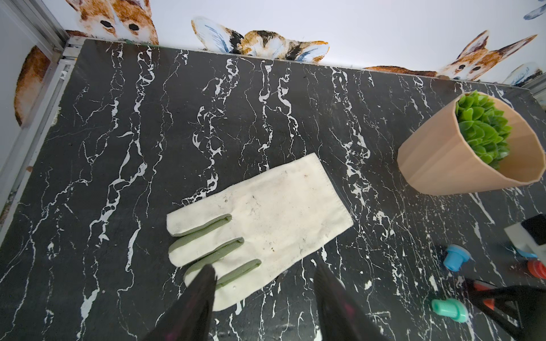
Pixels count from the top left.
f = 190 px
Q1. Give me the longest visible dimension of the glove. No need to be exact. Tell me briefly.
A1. Probably 9 inches.

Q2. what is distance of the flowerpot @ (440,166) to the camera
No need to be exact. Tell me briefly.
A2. It's roughly 11 inches from the lens.

